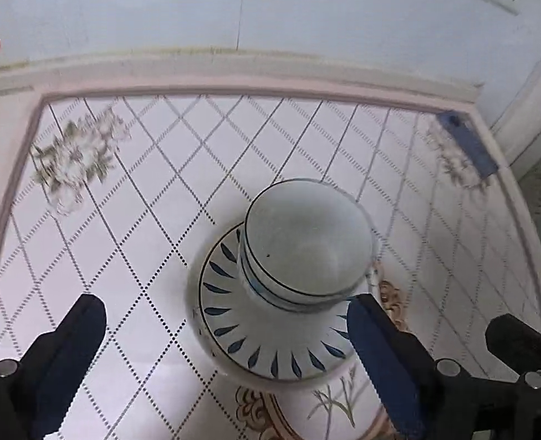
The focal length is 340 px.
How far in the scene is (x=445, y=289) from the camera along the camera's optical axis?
0.411 metres

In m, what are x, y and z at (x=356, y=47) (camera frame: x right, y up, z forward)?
(0.154, 0.287, 0.511)

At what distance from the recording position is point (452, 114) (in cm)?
58.1

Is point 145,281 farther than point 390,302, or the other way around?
point 390,302

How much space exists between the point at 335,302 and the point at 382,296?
0.494ft

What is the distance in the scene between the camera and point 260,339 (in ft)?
1.061

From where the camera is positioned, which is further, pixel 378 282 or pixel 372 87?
pixel 372 87

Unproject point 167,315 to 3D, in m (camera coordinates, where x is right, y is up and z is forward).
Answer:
(-0.106, -0.103, 0.338)

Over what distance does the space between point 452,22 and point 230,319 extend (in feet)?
1.913

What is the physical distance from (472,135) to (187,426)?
2.164ft

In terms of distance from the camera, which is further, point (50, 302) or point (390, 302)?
point (390, 302)

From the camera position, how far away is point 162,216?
15.35 inches

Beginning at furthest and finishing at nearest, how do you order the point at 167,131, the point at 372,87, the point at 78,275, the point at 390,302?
1. the point at 372,87
2. the point at 167,131
3. the point at 390,302
4. the point at 78,275

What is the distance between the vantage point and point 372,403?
32.9 centimetres

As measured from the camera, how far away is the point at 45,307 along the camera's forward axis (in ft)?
1.017

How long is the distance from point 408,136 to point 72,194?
20.62 inches

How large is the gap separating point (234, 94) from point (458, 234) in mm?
407

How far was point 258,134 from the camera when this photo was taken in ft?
1.554

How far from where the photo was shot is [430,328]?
38.2 centimetres

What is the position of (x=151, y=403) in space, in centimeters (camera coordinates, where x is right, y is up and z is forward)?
(-11.3, -18.7, 29.2)

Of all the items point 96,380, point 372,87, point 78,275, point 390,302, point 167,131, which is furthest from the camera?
point 372,87

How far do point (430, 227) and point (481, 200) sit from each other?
0.145m

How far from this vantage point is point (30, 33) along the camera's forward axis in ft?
1.230
